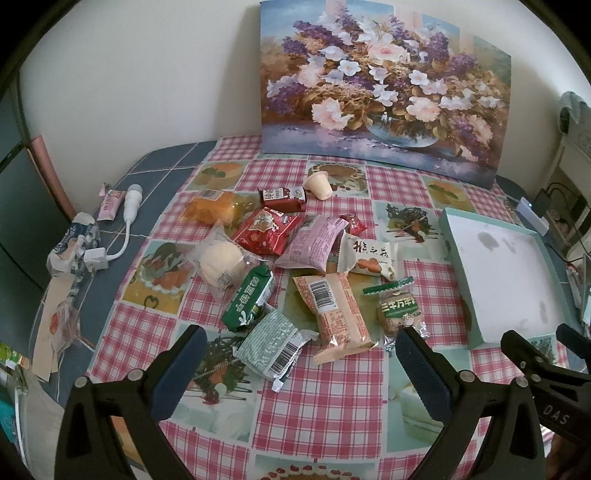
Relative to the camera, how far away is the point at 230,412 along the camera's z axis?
186 millimetres

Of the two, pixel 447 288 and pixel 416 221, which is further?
pixel 416 221

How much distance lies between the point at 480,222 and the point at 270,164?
17.45 inches

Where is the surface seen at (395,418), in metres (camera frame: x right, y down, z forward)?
(0.099, 0.164, 0.176)

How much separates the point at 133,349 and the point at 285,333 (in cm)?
20.8

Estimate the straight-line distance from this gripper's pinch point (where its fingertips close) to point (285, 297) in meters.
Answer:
0.14

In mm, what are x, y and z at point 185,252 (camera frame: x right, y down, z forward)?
(-173, -12, 318)

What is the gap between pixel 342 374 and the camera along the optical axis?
0.21m

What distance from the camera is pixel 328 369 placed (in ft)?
0.71

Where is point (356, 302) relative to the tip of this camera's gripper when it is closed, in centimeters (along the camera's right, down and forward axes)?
(6.4, 1.3, 11.1)

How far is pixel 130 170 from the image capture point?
1.723ft

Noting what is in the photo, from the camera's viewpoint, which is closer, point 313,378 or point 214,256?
point 313,378

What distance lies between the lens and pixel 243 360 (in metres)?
0.20

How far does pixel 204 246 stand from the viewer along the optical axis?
0.27 metres

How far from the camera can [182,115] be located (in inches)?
20.00

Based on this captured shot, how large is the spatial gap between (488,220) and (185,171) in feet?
2.19

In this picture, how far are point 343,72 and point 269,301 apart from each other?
0.46m

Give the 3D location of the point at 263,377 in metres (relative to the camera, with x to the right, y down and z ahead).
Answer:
(-0.037, 0.123, 0.213)

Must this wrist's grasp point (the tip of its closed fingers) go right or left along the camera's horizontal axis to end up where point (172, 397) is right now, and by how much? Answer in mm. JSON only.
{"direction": "left", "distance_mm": 48}

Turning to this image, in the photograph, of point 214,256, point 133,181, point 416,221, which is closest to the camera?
point 214,256

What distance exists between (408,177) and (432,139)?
0.388ft

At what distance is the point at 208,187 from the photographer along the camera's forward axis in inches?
16.33

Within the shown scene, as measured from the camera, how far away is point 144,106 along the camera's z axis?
47.0cm

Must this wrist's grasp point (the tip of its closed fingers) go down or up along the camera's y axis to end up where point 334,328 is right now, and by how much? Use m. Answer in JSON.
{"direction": "down", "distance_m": 0.031}

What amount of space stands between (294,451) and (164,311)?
9.10 inches

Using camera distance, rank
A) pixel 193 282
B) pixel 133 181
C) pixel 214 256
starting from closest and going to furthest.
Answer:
pixel 214 256 → pixel 193 282 → pixel 133 181

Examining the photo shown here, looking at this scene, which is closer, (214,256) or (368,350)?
(368,350)
